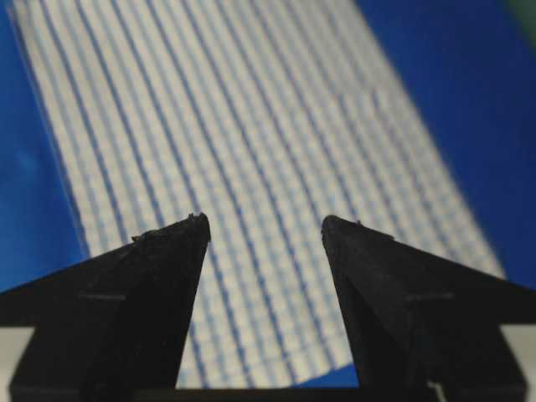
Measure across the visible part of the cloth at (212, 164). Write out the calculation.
True size: about 27.0 cm
Opposite edges: (79, 237), (390, 69)
Apparent size = sqrt((390 - 79)^2 + (237 - 69)^2) = 353 px
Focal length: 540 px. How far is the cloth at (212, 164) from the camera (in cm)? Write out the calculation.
Distance from the camera = focal length * true size / apparent size = 540 * 27.0 / 353 = 41.3 cm
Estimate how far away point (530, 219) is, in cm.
39.5
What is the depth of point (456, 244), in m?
0.385
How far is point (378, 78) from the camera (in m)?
0.432
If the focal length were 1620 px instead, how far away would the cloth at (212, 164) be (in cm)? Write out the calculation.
Distance from the camera = focal length * true size / apparent size = 1620 * 27.0 / 353 = 123.9 cm
